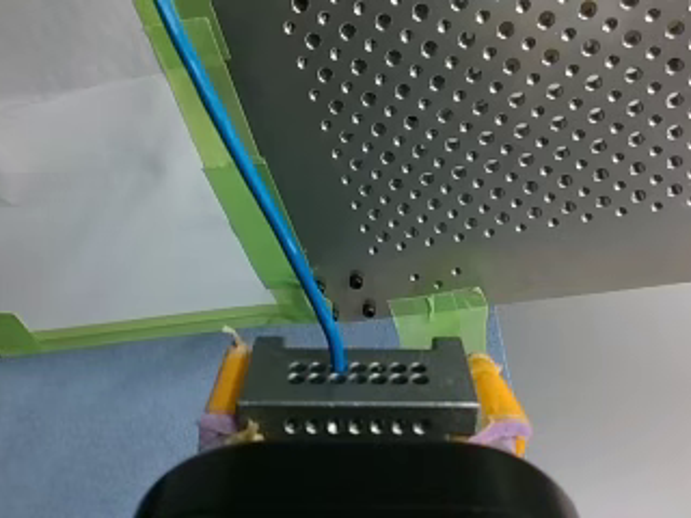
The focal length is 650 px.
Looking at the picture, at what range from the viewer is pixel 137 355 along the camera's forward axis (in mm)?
647

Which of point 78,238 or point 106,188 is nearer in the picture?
point 106,188

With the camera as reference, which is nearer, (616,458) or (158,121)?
(158,121)

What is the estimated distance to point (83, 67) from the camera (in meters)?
0.397

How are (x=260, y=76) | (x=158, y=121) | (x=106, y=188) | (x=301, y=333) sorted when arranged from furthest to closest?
(x=301, y=333)
(x=106, y=188)
(x=158, y=121)
(x=260, y=76)

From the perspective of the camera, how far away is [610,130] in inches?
14.64

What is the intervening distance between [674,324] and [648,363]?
48 millimetres

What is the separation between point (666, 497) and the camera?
0.705 meters

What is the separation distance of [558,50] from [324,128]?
13.8cm

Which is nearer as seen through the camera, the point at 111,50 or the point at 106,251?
the point at 111,50

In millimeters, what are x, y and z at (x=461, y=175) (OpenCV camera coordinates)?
(72, -52, 407)

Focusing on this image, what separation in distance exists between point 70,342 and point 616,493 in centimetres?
59.0

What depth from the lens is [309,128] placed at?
397mm

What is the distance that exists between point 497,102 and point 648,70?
78 millimetres

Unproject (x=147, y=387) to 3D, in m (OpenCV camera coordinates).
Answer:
(-0.200, 0.130, 0.658)

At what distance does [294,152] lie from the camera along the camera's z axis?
1.344 ft

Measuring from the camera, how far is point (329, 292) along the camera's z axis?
48.8 cm

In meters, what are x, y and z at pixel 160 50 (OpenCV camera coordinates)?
(-0.106, -0.119, 0.378)

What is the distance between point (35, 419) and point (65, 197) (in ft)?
1.030

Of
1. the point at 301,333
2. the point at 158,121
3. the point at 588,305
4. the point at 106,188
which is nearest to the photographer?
the point at 158,121

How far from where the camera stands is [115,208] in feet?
1.539

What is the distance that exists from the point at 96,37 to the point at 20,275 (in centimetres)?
24.9

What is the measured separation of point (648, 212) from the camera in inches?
15.83
